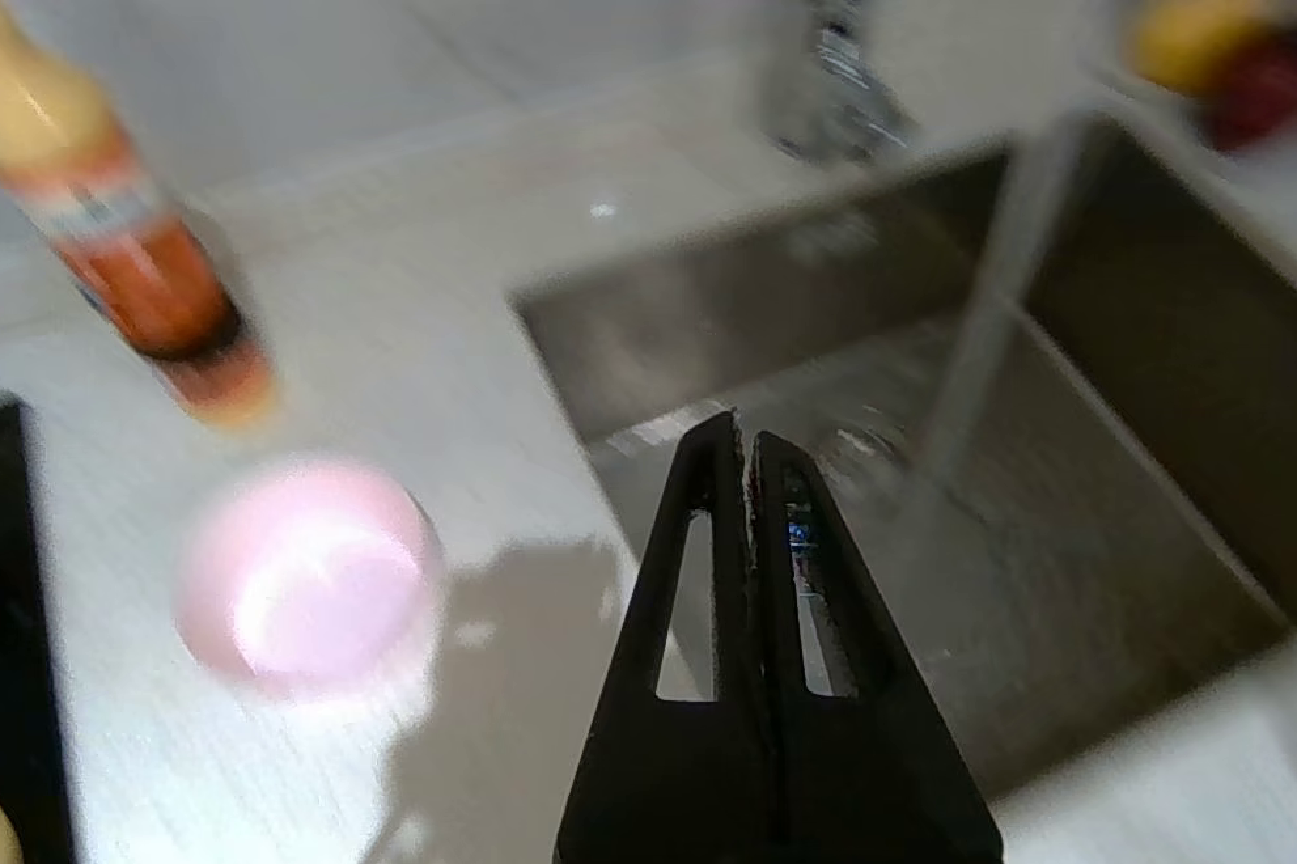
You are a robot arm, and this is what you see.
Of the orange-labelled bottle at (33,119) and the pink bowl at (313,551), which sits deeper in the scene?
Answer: the pink bowl
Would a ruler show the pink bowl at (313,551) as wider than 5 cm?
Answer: yes
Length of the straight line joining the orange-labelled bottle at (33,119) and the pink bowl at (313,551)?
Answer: 23.1 cm
